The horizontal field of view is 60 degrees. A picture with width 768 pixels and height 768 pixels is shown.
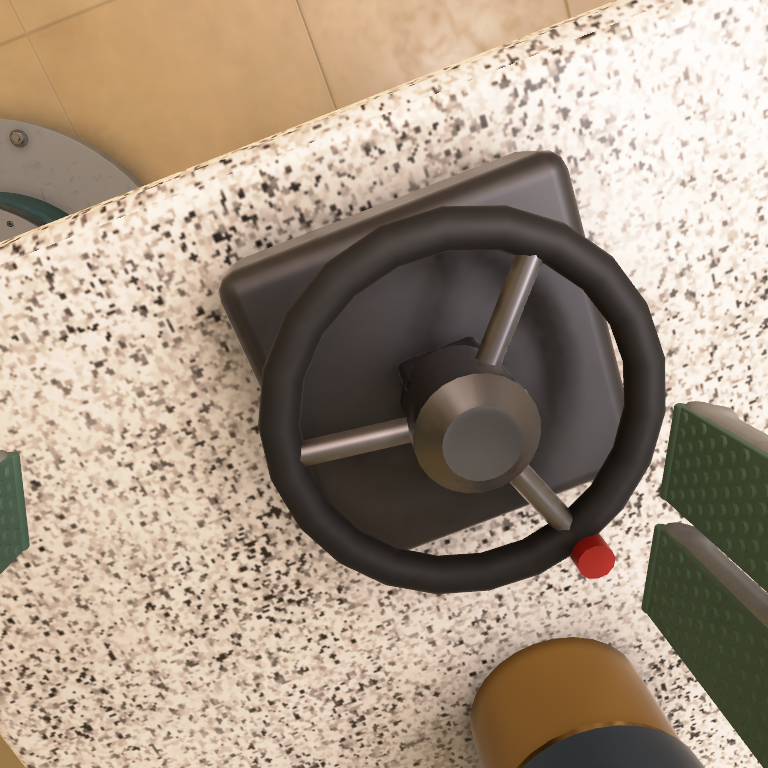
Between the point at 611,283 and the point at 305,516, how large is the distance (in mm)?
109

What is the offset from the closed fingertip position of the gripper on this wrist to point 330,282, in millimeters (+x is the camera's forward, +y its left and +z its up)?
(1, 5, 58)

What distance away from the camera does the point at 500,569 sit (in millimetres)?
209

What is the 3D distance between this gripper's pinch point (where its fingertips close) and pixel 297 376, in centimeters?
3.8

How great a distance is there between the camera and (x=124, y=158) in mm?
1063

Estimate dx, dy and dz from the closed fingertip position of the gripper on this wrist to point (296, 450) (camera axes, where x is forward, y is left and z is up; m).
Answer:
(0.017, 0.016, 0.013)

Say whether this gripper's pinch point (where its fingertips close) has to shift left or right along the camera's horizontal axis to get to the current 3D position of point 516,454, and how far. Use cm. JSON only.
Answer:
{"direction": "right", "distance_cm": 4.5}

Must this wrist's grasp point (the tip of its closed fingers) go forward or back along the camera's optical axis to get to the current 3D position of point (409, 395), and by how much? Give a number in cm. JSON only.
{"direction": "forward", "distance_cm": 2.2}

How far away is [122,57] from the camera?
1.016 metres

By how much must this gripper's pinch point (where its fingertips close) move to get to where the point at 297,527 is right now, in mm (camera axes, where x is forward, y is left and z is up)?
(109, 28, -29)

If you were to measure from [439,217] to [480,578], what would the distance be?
11.2 centimetres

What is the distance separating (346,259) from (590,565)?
0.392 feet

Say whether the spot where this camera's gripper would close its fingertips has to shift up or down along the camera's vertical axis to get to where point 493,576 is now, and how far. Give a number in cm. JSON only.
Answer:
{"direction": "down", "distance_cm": 2.9}

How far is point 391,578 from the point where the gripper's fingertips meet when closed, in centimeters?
4.5

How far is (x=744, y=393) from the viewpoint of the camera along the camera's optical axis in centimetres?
28.3

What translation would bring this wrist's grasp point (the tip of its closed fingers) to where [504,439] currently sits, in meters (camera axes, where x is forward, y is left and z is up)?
(0.005, -0.041, 0.017)

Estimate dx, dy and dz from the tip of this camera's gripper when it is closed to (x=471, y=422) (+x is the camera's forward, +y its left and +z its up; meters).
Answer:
(0.002, -0.032, 0.021)

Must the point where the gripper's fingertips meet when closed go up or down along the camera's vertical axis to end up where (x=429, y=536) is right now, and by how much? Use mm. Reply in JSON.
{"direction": "down", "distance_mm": 25}

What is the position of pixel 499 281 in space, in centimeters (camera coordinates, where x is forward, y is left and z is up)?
(21.5, -3.7, 3.3)

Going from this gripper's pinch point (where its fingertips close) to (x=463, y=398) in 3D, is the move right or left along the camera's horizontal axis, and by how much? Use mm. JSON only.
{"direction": "right", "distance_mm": 30}
